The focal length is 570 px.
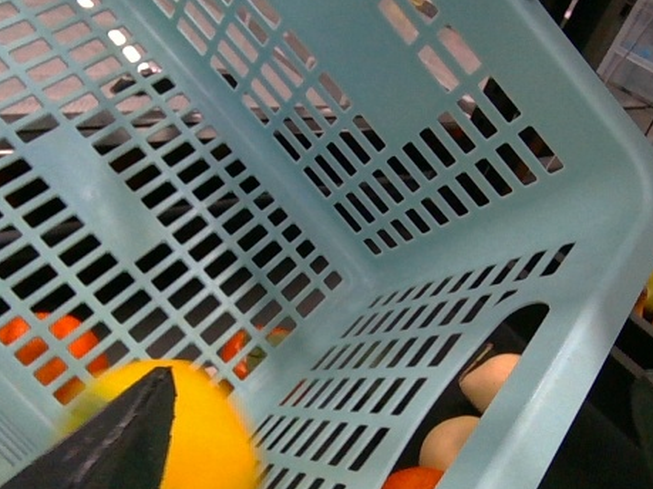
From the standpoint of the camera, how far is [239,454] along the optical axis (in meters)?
0.250

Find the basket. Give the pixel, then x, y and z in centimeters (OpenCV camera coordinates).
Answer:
[608, 240], at (12.0, -0.2, 23.5)

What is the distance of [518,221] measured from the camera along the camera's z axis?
296 mm

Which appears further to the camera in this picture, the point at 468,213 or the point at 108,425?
the point at 468,213

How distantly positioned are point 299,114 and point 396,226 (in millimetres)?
95

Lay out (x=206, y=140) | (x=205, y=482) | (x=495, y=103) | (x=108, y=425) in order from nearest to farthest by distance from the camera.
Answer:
(x=108, y=425) → (x=205, y=482) → (x=495, y=103) → (x=206, y=140)

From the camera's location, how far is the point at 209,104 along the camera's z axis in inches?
14.61

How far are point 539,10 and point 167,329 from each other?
0.249 metres

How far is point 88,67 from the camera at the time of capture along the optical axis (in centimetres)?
35.3

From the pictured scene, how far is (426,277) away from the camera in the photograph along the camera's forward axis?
34.5 cm

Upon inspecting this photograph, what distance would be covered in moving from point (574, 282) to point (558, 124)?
0.248ft

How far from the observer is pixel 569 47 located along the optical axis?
24.2cm

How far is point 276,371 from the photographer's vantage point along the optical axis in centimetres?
34.7

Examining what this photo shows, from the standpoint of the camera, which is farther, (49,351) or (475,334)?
(49,351)

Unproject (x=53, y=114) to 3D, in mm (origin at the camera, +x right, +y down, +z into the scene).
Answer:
(-155, -74, 331)

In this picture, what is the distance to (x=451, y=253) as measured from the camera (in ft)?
1.096

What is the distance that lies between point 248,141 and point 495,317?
20.6cm

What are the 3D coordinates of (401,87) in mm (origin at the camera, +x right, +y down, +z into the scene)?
(39, -81, 295)
